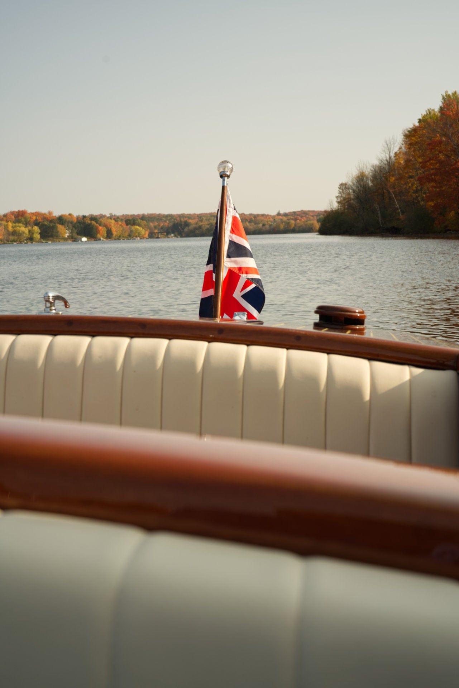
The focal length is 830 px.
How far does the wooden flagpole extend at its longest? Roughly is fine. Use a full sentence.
The longest measurement of the wooden flagpole is around 2 ft.
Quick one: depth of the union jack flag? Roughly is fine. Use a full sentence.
The distance between the camera and the union jack flag comes out to 10 ft.
